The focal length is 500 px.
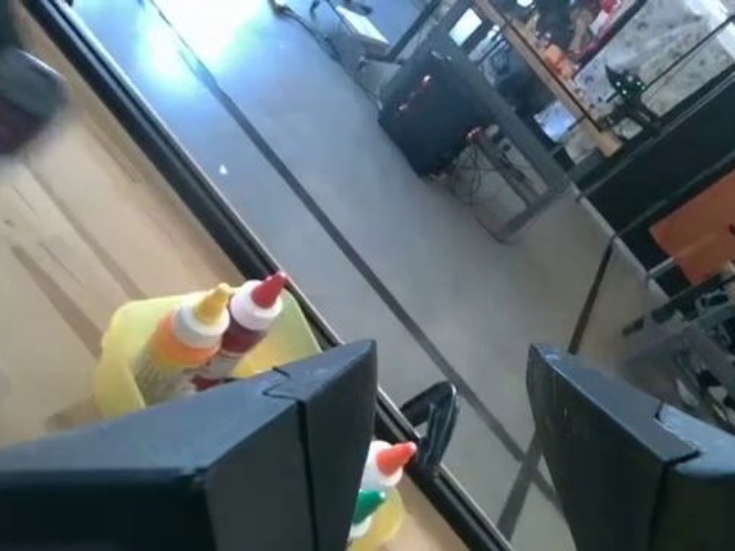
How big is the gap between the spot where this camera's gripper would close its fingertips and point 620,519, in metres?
0.05

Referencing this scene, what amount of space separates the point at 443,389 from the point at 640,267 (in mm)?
4666

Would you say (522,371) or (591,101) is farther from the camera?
(591,101)

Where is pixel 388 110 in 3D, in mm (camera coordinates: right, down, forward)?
(127, -959, 2895)

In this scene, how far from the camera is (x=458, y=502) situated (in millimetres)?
421

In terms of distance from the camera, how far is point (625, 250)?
14.391 ft

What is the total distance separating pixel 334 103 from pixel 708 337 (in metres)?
2.56

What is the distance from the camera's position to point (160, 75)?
193.1 centimetres

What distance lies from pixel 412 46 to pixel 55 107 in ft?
11.34

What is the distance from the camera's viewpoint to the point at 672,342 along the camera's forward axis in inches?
113.90

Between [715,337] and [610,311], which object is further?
[610,311]

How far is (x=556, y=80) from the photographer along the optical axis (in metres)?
2.48

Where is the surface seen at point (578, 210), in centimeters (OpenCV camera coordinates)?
(196.9, -60.9, 447.3)

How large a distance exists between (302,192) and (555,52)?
1.68 metres

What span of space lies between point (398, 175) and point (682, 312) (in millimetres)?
2055

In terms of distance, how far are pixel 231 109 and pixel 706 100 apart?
3.57 metres

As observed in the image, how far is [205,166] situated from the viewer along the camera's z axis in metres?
1.81

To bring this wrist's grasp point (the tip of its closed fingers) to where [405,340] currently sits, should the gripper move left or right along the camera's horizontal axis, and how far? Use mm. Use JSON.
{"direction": "right", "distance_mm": 130}

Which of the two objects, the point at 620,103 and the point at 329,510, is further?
the point at 620,103

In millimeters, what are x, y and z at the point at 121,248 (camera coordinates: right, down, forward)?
(-182, -20, 387)

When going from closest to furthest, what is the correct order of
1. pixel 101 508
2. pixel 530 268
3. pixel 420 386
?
pixel 101 508 → pixel 420 386 → pixel 530 268

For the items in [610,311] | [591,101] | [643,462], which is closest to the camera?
[643,462]

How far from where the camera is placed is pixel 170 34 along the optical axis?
2.13m

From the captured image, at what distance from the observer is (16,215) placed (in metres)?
0.35

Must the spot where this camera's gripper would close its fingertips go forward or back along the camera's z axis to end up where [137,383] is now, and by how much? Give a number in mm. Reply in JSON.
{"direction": "forward", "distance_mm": 189}

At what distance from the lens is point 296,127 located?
2327 mm

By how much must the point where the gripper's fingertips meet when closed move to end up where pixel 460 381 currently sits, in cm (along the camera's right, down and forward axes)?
(36.0, 41.4, 188.7)
